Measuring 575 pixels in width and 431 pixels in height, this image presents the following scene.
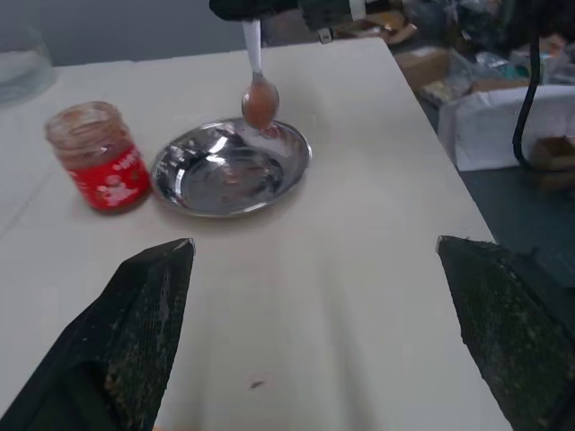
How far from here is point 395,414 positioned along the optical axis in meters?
0.183

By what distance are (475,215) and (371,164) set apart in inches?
3.98

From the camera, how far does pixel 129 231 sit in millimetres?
304

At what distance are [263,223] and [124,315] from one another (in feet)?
0.762

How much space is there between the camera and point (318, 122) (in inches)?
15.57

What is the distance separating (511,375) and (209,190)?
0.930 feet

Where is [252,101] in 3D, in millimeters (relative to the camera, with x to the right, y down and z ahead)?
(-28, -95, 286)

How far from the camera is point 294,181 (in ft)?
0.986

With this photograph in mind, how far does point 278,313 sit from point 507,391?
171mm

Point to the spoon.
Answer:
[258, 83]

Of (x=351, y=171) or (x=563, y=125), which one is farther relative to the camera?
(x=563, y=125)

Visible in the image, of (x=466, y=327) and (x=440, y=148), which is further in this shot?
(x=440, y=148)

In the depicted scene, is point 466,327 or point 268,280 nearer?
point 466,327

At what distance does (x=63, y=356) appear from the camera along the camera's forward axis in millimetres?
56

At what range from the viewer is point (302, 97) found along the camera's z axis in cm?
44.5

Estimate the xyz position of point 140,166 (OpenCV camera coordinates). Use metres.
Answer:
(-0.131, -0.047, 0.317)

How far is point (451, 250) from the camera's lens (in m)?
0.091

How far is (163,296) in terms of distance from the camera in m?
0.078
